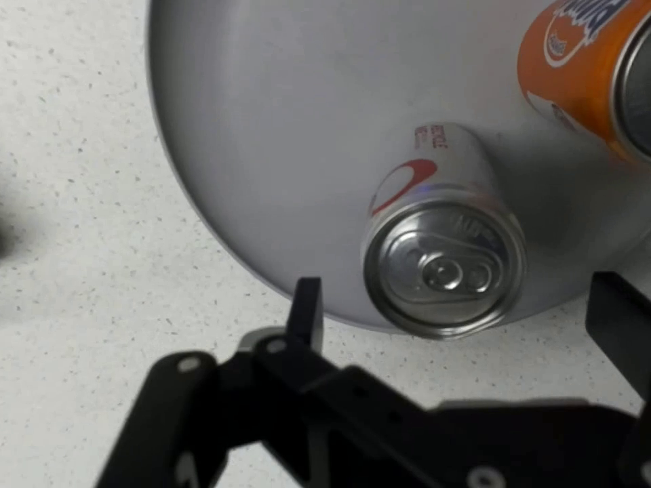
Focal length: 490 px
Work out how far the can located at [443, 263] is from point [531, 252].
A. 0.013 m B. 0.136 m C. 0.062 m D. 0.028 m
B
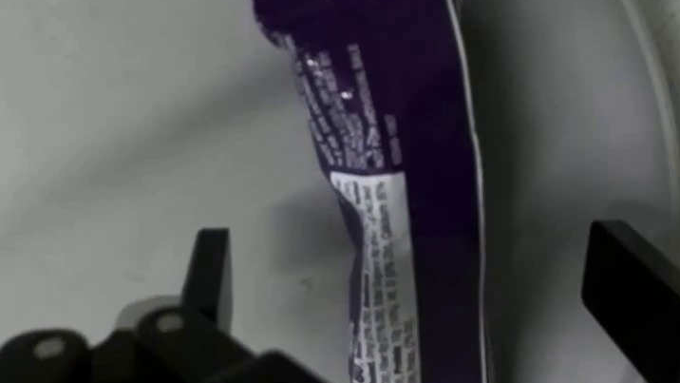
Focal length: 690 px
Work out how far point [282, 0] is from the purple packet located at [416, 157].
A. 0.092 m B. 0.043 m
B
